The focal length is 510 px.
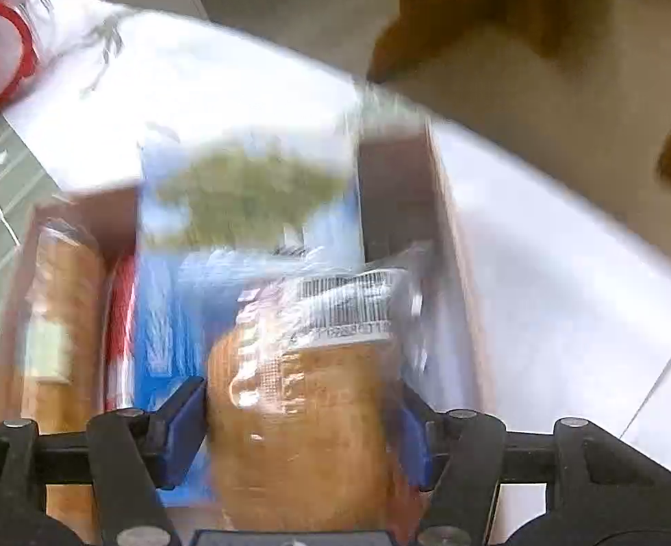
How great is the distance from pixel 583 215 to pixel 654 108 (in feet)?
0.927

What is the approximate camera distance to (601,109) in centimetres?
48.0

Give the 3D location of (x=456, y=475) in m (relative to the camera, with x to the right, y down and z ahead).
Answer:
(0.019, 0.032, 0.074)

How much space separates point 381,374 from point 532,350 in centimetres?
11.7

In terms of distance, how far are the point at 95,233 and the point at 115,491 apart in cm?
20.0

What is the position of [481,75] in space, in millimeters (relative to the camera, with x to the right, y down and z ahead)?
(181, -239, 571)

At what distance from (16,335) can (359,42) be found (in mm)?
1567

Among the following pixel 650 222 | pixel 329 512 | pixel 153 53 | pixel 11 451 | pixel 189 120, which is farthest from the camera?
pixel 650 222

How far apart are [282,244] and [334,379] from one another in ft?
0.222

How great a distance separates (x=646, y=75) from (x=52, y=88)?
22.08 inches

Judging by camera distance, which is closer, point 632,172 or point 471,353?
point 471,353

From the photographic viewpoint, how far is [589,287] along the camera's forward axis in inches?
8.57

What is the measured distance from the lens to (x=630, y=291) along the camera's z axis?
0.693 feet

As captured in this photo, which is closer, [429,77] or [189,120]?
[189,120]

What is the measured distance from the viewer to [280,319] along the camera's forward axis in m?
0.129

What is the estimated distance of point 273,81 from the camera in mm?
320

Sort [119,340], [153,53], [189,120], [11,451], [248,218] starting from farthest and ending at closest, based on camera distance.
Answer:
[153,53] → [189,120] → [119,340] → [248,218] → [11,451]

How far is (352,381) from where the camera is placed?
121 millimetres

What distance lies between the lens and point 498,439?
87 millimetres

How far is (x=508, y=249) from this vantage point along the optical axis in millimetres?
235

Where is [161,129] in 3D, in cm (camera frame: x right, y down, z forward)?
(-11.8, -9.9, 32.6)

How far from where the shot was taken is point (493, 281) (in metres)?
0.229
